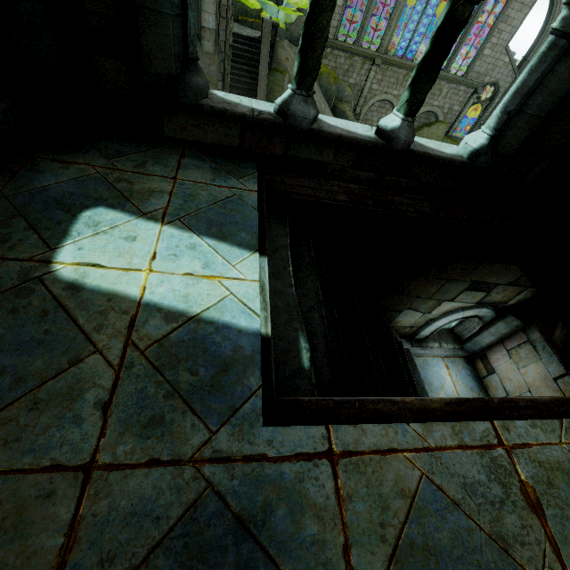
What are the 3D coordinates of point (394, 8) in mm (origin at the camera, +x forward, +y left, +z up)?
(22344, -8553, 21680)

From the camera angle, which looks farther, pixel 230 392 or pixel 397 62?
pixel 397 62

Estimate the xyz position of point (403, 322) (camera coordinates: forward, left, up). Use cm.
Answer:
(523, -218, -69)

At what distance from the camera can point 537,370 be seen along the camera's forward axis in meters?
4.70

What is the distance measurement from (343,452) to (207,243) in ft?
4.59

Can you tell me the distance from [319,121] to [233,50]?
62.2 ft

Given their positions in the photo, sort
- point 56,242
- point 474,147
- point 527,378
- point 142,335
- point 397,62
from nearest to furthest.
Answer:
point 142,335, point 56,242, point 474,147, point 527,378, point 397,62

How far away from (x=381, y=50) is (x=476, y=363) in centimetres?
2868

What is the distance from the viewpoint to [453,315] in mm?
5055

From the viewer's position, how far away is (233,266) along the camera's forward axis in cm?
178

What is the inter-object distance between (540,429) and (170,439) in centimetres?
191

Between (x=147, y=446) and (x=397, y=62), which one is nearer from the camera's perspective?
(x=147, y=446)

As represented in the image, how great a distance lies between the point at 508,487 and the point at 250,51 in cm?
2155

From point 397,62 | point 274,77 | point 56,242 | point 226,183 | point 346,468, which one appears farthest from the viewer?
point 397,62

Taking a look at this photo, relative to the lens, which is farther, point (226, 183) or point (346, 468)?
point (226, 183)

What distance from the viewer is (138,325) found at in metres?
1.41

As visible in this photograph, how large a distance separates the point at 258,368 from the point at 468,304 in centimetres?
475

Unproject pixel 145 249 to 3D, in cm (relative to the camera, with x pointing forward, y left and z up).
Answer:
(171, 83, 21)

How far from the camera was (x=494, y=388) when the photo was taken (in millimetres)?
5383

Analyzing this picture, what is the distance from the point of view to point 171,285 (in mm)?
1593

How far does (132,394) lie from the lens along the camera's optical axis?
1.21 m

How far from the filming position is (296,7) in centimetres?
1953

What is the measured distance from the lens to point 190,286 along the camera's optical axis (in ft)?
5.31
